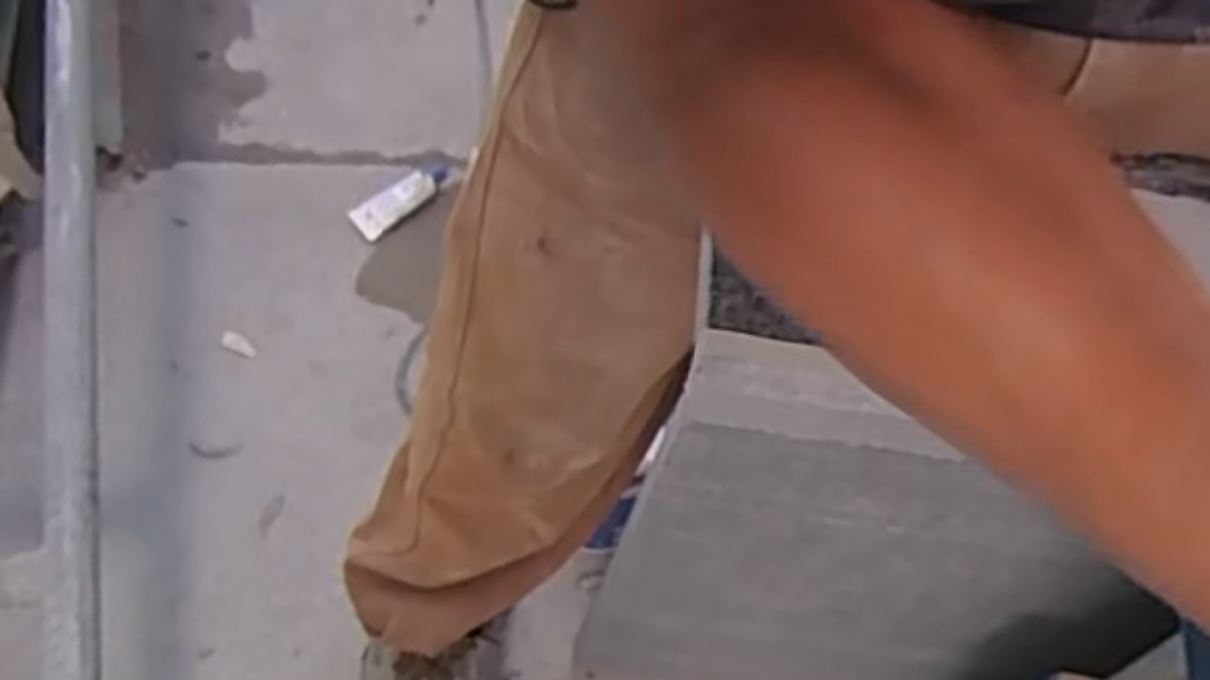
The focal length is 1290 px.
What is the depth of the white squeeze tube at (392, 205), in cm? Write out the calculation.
Edge pixels: (356, 231), (446, 166)
True size: about 11.5 cm
Apparent size = sqrt((446 - 356)^2 + (231 - 166)^2) = 111 px
Distance = focal length * true size / apparent size = 1290 * 11.5 / 111 = 133.6 cm
